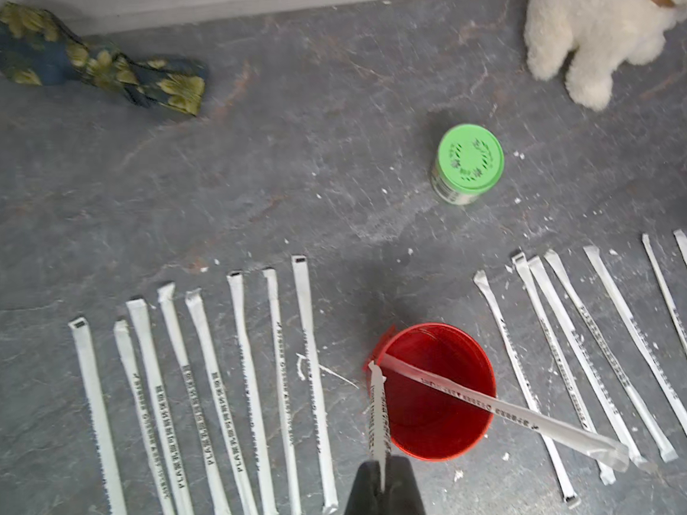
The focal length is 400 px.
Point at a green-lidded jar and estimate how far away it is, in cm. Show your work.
Position in the image: (469, 155)
Endpoints: (437, 155), (500, 176)
Size in pixels = √((500 − 437)² + (176 − 155)²) = 66 px
Real size ≈ 6.7 cm
Distance = focal length × real size ÷ size in pixels = 400 × 6.7 ÷ 66 = 40.6 cm
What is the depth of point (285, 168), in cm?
43.5
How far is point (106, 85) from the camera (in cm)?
41.0
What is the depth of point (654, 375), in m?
0.428
